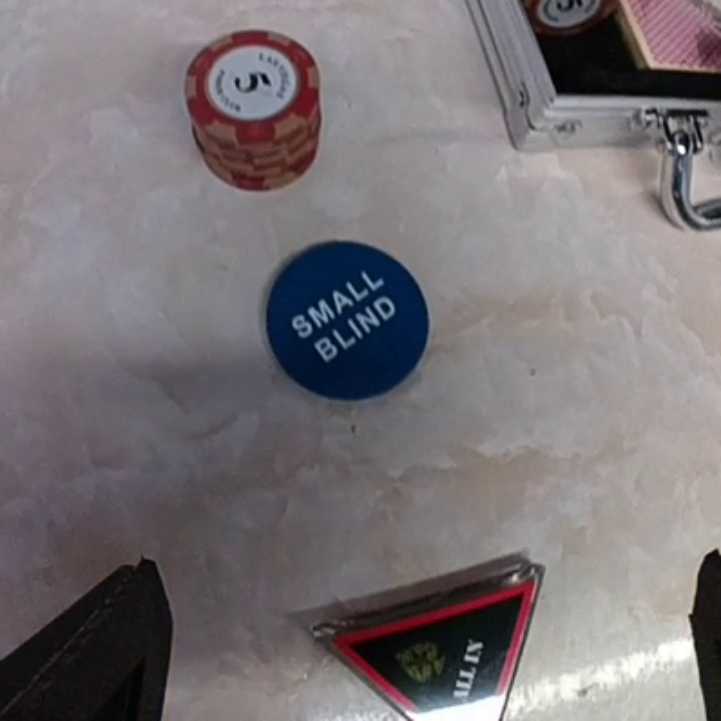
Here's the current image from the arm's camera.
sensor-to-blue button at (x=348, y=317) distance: 19.0 centimeters
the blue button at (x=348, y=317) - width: 4.9 centimeters
